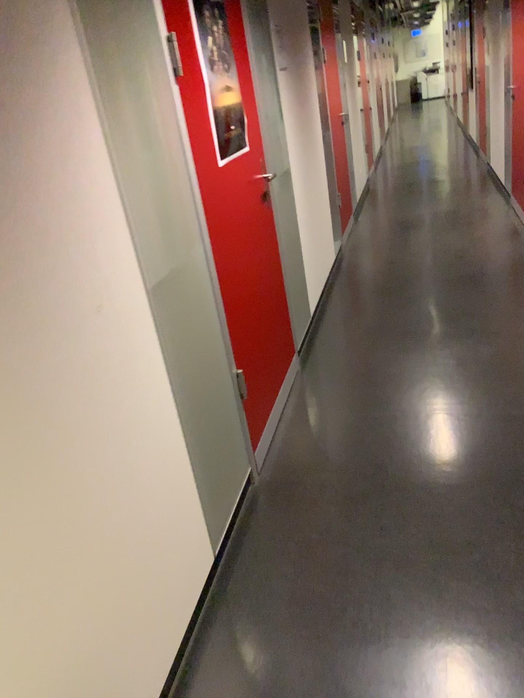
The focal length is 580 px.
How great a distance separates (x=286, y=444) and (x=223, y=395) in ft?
1.81

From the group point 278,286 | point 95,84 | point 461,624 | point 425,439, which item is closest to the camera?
point 95,84

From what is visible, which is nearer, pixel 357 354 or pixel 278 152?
pixel 278 152

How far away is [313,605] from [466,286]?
9.08 ft

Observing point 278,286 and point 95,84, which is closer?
point 95,84

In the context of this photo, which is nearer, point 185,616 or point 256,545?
point 185,616

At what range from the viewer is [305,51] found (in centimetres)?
402

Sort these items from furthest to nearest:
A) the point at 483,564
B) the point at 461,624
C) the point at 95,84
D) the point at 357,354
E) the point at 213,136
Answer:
1. the point at 357,354
2. the point at 213,136
3. the point at 483,564
4. the point at 461,624
5. the point at 95,84

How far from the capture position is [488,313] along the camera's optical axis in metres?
3.47

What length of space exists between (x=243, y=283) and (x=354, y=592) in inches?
49.0

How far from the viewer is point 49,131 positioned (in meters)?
1.15

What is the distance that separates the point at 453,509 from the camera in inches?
79.5

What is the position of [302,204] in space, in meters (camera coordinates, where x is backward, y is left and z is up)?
(-3.63, -0.26, 0.86)

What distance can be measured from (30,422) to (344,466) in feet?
5.06

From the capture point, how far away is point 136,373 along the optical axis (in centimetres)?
146

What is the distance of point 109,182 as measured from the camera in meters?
1.38

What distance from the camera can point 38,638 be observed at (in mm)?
1052

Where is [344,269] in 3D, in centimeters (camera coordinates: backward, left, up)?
(-480, -69, 59)

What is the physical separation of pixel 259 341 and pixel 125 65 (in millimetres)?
1346

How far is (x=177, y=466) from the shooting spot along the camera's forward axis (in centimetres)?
166

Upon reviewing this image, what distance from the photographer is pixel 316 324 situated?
3.76m

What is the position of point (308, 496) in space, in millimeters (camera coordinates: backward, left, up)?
(-2217, -182, -592)

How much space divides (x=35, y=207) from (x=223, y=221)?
1.15 m
